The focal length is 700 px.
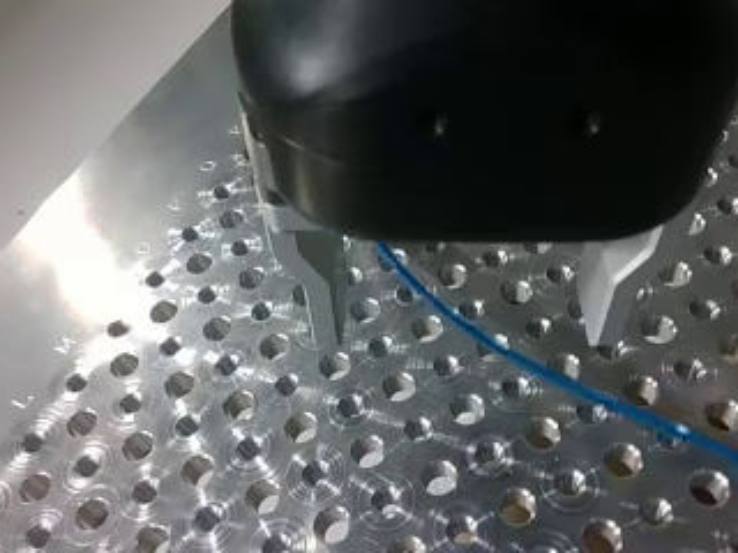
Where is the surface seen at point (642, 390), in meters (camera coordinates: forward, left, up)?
(0.178, -0.071, -0.030)

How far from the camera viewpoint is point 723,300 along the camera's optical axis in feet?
0.62

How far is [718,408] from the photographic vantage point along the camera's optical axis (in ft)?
0.56

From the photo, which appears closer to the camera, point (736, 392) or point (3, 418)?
point (736, 392)

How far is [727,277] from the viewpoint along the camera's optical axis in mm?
193

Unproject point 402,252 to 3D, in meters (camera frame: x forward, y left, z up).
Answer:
(0.219, -0.010, 0.008)

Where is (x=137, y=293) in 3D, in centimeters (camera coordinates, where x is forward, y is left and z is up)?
(22.9, 7.4, -0.6)

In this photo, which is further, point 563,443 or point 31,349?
point 31,349

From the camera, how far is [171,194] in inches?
10.03

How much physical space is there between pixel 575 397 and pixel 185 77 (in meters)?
0.21

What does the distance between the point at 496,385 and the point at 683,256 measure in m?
0.07

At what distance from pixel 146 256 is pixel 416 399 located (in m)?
0.11

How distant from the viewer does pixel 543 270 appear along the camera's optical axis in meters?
0.21

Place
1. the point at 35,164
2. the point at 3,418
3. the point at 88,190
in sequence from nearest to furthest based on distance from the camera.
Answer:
the point at 3,418
the point at 88,190
the point at 35,164

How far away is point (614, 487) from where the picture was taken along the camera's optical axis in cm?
16.4

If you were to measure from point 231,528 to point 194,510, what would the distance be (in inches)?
0.47

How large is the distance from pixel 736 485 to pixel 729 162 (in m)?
0.11

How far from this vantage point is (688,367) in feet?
0.59

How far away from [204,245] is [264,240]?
0.02 metres

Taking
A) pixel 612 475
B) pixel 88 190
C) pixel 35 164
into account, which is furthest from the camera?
pixel 35 164

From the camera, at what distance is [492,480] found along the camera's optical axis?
0.17m

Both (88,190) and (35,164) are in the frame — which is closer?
(88,190)

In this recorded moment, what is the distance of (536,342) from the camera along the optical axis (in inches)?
7.55
